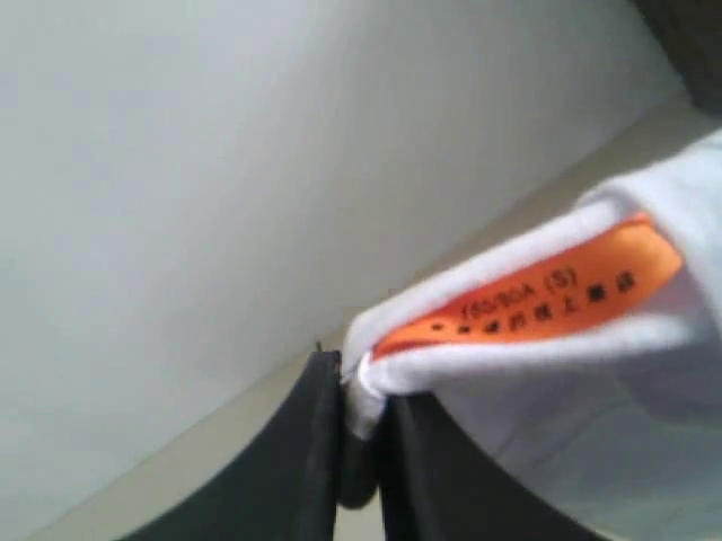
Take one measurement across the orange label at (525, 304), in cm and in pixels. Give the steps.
True span: about 1.3 cm
Opposite edges: (511, 274), (542, 340)
Span in pixels = sqrt((542 - 511)^2 + (340 - 274)^2) = 73 px
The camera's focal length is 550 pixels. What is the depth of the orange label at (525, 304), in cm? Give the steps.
Depth = focal length * true span / span in pixels = 550 * 1.3 / 73 = 9.8 cm
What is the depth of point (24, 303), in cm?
64.5
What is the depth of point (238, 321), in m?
0.708
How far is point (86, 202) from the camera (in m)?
0.574
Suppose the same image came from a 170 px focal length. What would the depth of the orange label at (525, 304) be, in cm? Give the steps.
Depth = focal length * true span / span in pixels = 170 * 1.3 / 73 = 3.0 cm
